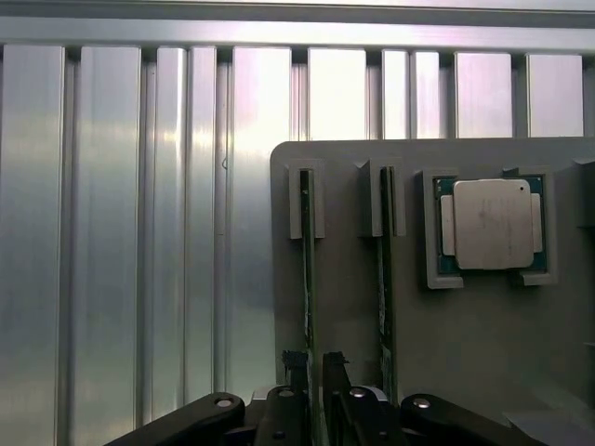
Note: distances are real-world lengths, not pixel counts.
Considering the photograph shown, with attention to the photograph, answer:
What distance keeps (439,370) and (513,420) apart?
4.4cm

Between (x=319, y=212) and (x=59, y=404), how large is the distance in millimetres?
165

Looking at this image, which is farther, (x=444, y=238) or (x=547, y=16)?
(x=547, y=16)

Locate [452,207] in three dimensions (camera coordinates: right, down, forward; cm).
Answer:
(7.4, -0.9, 17.3)

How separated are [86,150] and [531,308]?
24.4 centimetres

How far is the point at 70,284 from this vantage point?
187 millimetres

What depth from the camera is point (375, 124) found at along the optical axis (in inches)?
7.73

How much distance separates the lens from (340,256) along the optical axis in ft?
0.601

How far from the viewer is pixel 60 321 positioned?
0.186 m

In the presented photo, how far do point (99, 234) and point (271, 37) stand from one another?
0.138 m

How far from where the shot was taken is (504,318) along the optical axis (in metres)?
0.184

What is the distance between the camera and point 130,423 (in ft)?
0.609

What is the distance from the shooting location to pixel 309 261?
0.163m

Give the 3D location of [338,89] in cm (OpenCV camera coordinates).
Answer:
(2.2, -7.4, 19.5)

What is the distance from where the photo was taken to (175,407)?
18.7 centimetres

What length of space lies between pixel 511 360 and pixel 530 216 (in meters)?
0.074

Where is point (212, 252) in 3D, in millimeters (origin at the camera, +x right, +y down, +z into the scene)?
(-44, 13, 190)

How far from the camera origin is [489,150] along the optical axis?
18.9 centimetres

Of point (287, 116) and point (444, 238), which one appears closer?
point (444, 238)

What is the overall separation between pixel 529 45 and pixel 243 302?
0.682 feet
